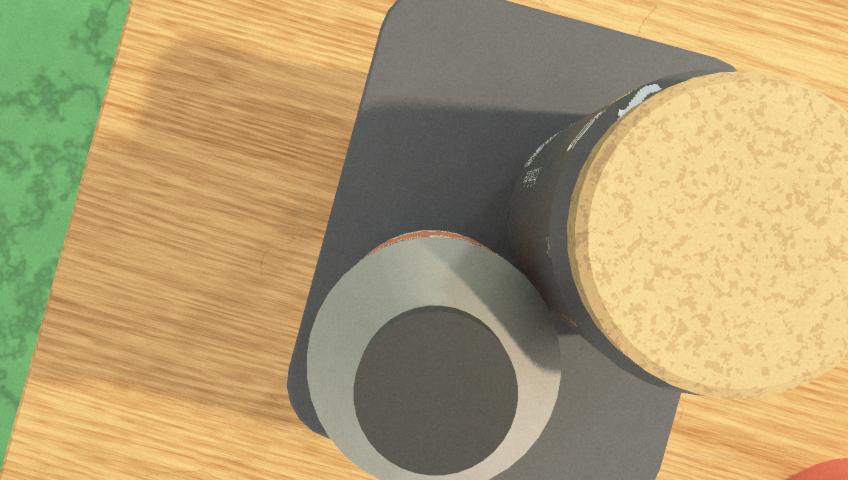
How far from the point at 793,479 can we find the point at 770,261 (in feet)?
1.275

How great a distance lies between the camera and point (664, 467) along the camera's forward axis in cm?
55.4

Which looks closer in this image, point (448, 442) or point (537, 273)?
point (448, 442)

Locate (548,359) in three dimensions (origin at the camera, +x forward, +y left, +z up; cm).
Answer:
(24.1, -2.6, -2.5)

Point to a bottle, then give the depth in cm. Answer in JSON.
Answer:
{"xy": [433, 360], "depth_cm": 20.9}

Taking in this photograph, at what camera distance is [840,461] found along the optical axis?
1.799 ft

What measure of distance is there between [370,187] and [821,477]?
1.023ft

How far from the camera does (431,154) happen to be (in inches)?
13.03

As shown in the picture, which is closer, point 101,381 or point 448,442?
point 448,442

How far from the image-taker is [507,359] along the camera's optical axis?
0.209 m

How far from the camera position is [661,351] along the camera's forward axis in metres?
0.198

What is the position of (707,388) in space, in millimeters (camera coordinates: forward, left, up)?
(199, -49, -26)

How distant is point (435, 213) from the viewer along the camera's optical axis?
332 mm

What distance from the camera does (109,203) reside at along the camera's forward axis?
0.550 metres

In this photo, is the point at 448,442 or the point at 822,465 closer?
the point at 448,442

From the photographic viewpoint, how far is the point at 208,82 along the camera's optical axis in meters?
0.549

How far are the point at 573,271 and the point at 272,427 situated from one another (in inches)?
14.56

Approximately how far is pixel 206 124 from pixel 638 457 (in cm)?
29.7
